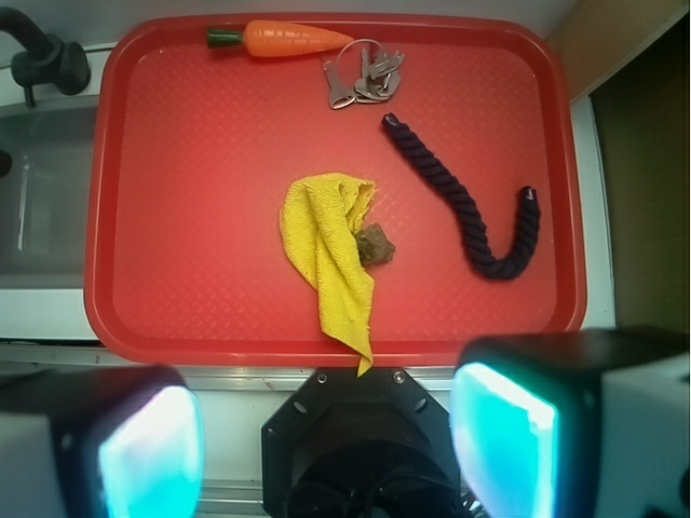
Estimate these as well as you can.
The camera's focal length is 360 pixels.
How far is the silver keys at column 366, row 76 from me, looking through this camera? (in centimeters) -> 30.2 cm
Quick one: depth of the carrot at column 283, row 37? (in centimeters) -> 28.6 cm
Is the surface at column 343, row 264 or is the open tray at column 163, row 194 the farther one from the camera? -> the open tray at column 163, row 194
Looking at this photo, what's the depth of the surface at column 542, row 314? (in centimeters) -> 28.7 cm
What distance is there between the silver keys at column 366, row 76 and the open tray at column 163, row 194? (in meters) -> 0.200 m
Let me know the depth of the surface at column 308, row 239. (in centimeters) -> 27.0 cm
